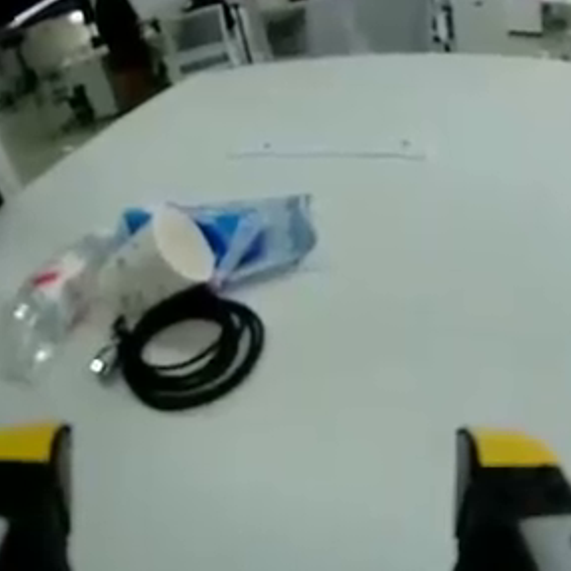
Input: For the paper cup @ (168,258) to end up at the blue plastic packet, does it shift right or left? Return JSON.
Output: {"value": "right"}
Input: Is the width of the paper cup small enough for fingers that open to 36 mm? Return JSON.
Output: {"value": false}
